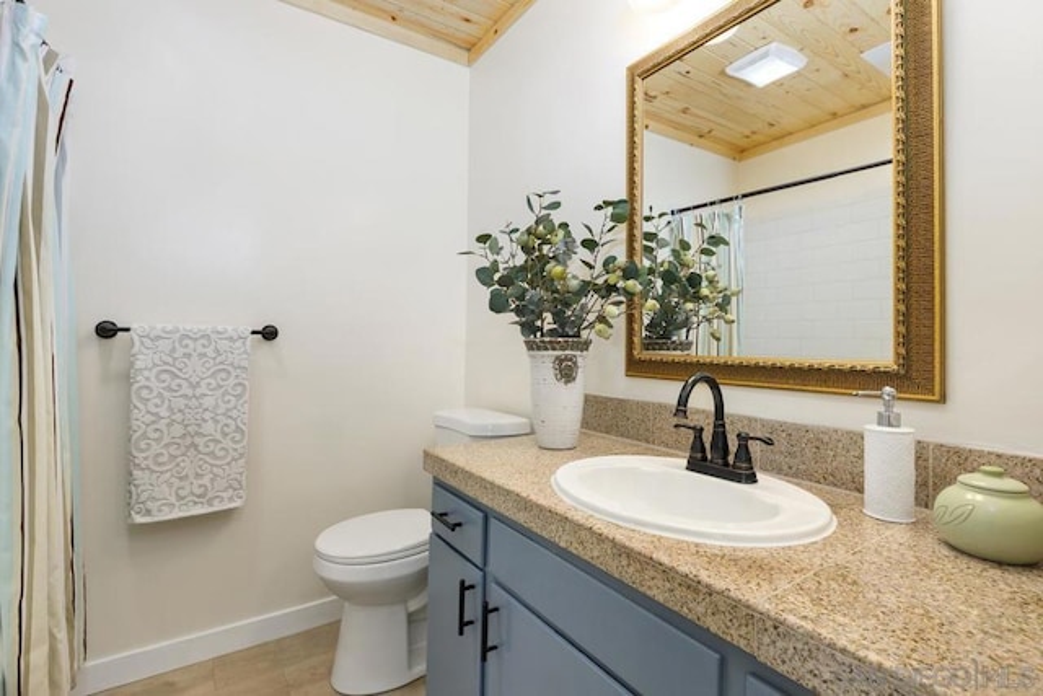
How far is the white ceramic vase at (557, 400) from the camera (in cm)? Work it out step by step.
Edges: (557, 338), (557, 450)
Actual size ≈ 30.6 cm
Size in pixels = 450 - 338 = 112 px
Focal length ≈ 490 px
Depth = focal length × actual size / size in pixels = 490 × 30.6 / 112 = 133.9 cm
